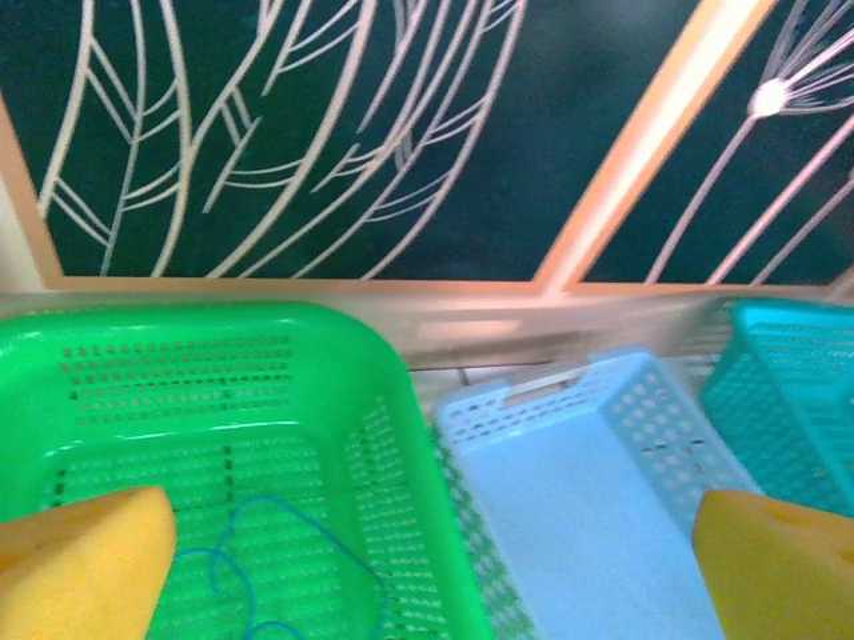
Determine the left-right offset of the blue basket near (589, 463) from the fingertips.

right by 5.4 in

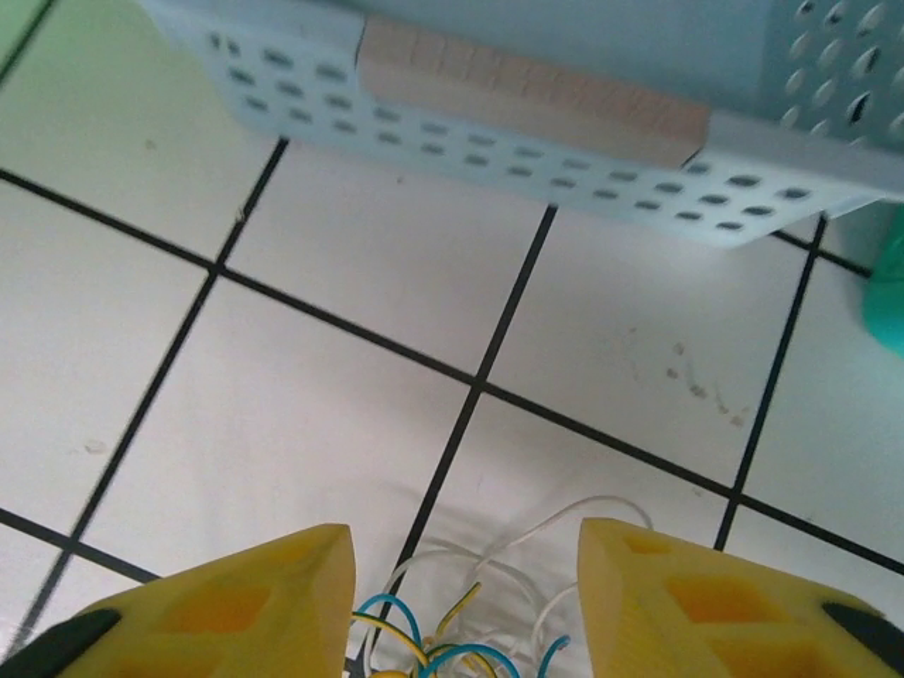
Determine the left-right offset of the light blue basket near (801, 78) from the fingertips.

right by 4.7 in

